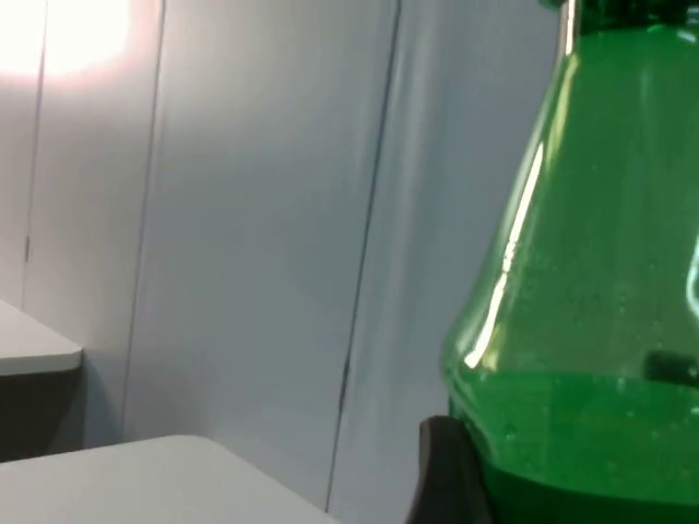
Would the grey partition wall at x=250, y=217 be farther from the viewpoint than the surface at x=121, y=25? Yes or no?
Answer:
no
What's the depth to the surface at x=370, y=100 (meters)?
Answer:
Looks like 0.569 meters.
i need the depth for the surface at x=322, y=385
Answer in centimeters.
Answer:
It's roughly 61.3 centimeters from the lens.
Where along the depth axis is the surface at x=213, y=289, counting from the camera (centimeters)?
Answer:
It's 73.8 centimeters away.
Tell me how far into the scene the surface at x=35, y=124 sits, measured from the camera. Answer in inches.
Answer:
Its depth is about 42.3 inches.
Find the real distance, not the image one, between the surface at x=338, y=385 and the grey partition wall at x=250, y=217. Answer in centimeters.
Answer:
Looks like 20.7 centimeters.
